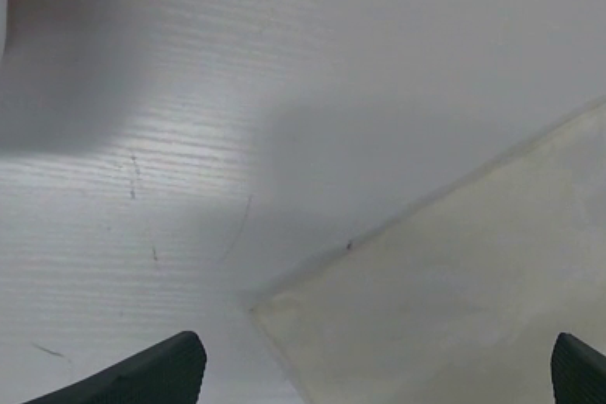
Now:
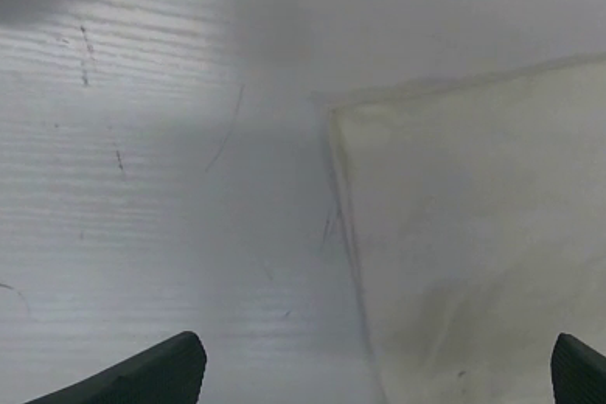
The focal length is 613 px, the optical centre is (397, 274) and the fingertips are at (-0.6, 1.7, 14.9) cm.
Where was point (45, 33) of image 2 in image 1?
[105, 161]
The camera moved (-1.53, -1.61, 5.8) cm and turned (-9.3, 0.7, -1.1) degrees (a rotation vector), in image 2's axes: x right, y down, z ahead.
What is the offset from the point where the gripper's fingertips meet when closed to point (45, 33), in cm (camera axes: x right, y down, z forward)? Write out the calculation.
Same point in image 1: (105, 161)
Lens distortion: small
With the camera's turn undone = (105, 161) rotated by (9.3, -0.7, 1.1) degrees = (85, 47)
Disparity in x = 85 - 45 = 40 px
Pixels from centre = 85 - 397 = -312 px
Depth = (focal length * move right - pixels from centre * move ahead) / disparity = (613 * (-1.53) - (-312) * 5.8) / 40 = (-937.89 - (-1809.6)) / 40 = 871.71 / 40 = 21.8 cm
Right of the camera: about -12.7 cm
Down from the camera: about -8.7 cm
From the fingertips = (right, down, depth) - fingertips = (-12.7, -8.7, 21.8) - (-0.6, 1.7, 14.9) = (-12.1, -10.4, 6.9) cm
If I closed now, would that point be between the fingertips? no
